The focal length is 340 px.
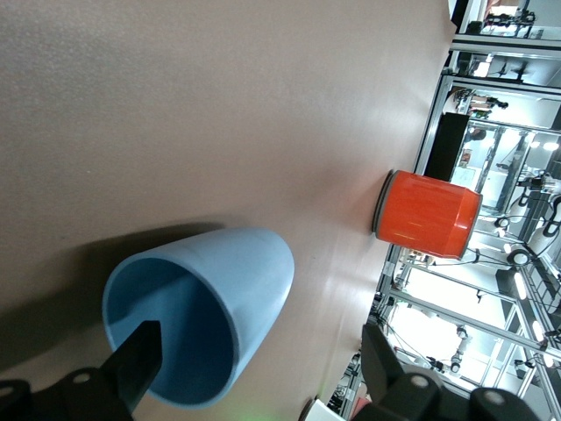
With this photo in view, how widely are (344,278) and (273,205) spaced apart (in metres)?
0.438

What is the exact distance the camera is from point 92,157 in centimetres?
13.9

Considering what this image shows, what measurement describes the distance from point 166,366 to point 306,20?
256 millimetres

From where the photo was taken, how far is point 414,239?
2.529 ft

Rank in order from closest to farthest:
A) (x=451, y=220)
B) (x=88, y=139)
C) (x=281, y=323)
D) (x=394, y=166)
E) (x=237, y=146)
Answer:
(x=88, y=139)
(x=237, y=146)
(x=281, y=323)
(x=451, y=220)
(x=394, y=166)

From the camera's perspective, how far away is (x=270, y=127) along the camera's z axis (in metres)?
0.261

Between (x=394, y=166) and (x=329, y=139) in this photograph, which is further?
(x=394, y=166)

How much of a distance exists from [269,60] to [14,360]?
21.4 centimetres

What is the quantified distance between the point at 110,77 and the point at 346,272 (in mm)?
632

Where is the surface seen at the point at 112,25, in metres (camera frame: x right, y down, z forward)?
(-0.066, -0.073, 0.130)

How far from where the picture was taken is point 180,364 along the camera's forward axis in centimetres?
17.8

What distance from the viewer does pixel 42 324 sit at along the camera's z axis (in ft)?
0.462

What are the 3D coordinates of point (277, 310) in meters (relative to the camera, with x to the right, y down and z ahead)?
(-0.003, 0.055, 0.197)

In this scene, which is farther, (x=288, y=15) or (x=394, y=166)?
(x=394, y=166)

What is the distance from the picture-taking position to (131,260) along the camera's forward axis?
0.493 ft

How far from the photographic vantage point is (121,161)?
15.2cm

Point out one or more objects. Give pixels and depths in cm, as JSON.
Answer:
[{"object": "cup", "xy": [250, 280], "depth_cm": 16.9}]

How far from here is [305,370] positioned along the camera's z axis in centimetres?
62.8
